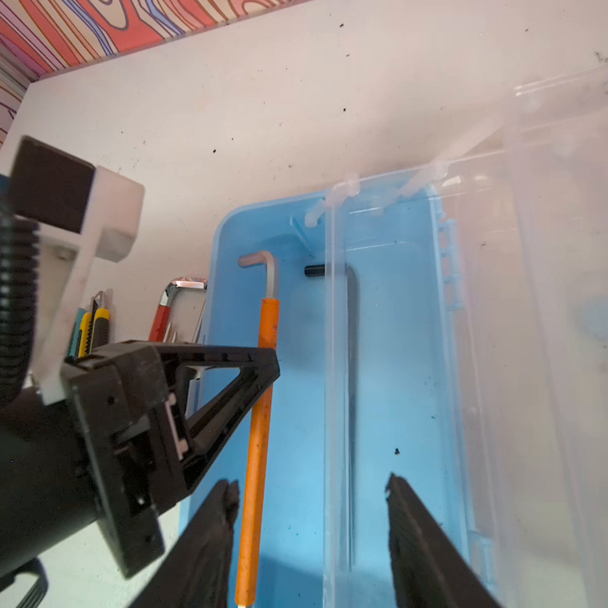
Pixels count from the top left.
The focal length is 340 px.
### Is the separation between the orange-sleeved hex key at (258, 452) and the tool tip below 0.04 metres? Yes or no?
no

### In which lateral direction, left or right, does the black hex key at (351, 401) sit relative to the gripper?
right

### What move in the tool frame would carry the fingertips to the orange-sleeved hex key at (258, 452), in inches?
left: 1 inch, down: 3 inches, forward: 3 inches

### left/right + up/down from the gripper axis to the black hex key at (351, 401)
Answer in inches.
right: 1 inch, down: 3 inches

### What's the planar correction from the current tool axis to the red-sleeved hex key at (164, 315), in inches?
left: 5 inches, down: 3 inches

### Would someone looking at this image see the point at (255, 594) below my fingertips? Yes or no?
yes

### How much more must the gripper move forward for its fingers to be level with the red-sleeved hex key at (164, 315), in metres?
approx. 0.23 metres

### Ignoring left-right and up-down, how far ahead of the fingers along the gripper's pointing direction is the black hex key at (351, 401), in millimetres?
approx. 132 millimetres

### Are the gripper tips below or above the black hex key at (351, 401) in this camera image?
below

